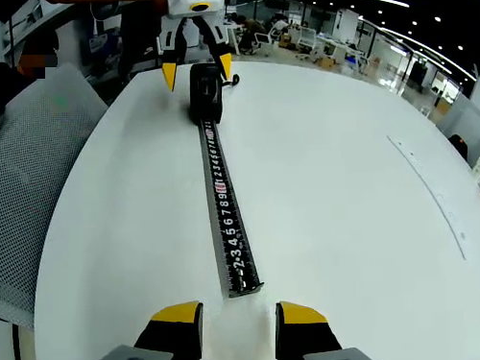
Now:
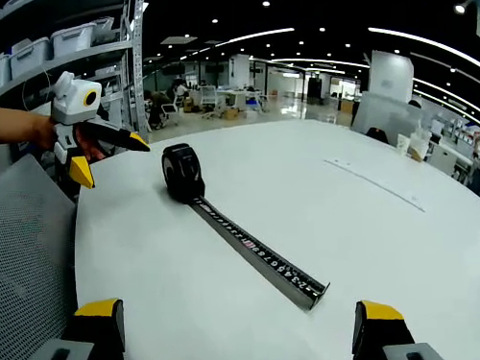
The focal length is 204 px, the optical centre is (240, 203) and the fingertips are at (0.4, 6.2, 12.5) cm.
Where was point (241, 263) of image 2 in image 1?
[201, 205]
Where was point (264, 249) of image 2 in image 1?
[231, 200]
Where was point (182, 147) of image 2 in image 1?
[215, 66]
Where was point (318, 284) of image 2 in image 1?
[255, 275]
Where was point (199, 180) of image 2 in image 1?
[217, 103]
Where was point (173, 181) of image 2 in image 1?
[194, 100]
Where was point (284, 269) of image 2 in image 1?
[234, 234]
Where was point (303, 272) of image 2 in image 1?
[251, 250]
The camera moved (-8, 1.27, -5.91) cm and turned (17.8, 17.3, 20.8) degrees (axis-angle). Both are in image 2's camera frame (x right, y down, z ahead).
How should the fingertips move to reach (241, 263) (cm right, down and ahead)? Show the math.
In image 1: (201, 205)
Lens distortion: small
With the camera's turn undone = (201, 205) rotated by (-17.8, -17.3, -20.8) degrees = (144, 303)
Disparity in x = 144 - 241 = -97 px
Pixels from centre = 144 - 240 = -96 px
Depth = (focal length * move right - pixels from centre * move ahead) / disparity = (204 * (-8) - (-96) * (-5.91)) / (-97) = (-1632 - 567.36) / (-97) = -2199.36 / (-97) = 22.7 cm
Right of the camera: about 0.2 cm
Down from the camera: about 6.9 cm
From the fingertips = (right, down, depth) - fingertips = (0.2, 6.9, 22.7) - (0.4, 6.2, 12.5) = (-0.2, 0.7, 10.2) cm
Would the fingertips close on that exact spot? no
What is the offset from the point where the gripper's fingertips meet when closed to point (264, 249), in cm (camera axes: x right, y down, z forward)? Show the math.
In image 1: (231, 200)
Lens distortion: small
With the camera's turn undone = (231, 200) rotated by (-17.8, -17.3, -20.8) degrees = (177, 282)
Disparity in x = 177 - 264 = -87 px
Pixels from centre = 177 - 240 = -63 px
Depth = (focal length * move right - pixels from centre * move ahead) / disparity = (204 * (-8) - (-63) * (-5.91)) / (-87) = (-1632 - 372.33) / (-87) = -2004.33 / (-87) = 23.0 cm
Right of the camera = (x - centre x) * depth / focal length = (264 - 240) * 23.0 / 204 = 2.7 cm
Down from the camera = (y - centre y) * depth / focal length = (249 - 203) * 23.0 / 204 = 5.2 cm
From the fingertips = (right, down, depth) - fingertips = (2.7, 5.2, 23.0) - (0.4, 6.2, 12.5) = (2.3, -1.0, 10.5) cm
Would the fingertips close on that exact spot? no
